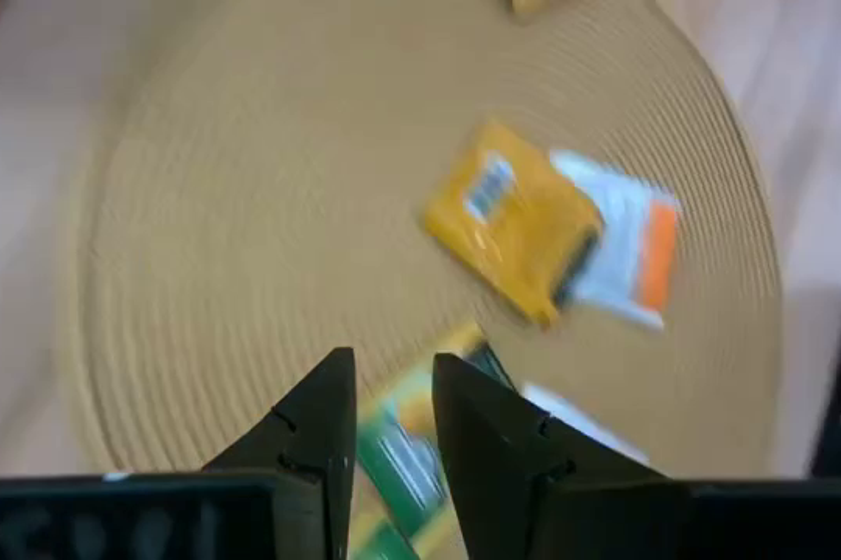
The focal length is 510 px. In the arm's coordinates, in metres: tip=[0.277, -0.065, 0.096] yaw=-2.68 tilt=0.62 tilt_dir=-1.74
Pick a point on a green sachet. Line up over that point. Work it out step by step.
Green sachet: at (401, 451)
Where the gripper would land: (289, 364)
Offset right in the image ~ 0.046 m
Offset up in the image ~ -0.035 m
Image right, in the arm's axes = (cos(yaw), sin(yaw)) = (cos(-2.68), sin(-2.68)) = (-0.895, -0.445)
Image up, in the arm's axes = (-sin(yaw), cos(yaw)) = (0.445, -0.895)
Move = offset right * image right + offset up * image up = 0.046 * (-0.895, -0.445) + (-0.035) * (0.445, -0.895) = (-0.057, 0.011) m
New position = tip + move = (0.277, -0.065) + (-0.057, 0.011) = (0.220, -0.054) m
Distance to move = sqrt((-0.057)**2 + 0.011**2) = 0.058 m
Lined up already (within 0.02 m)? 0.058 >= 0.02, so no
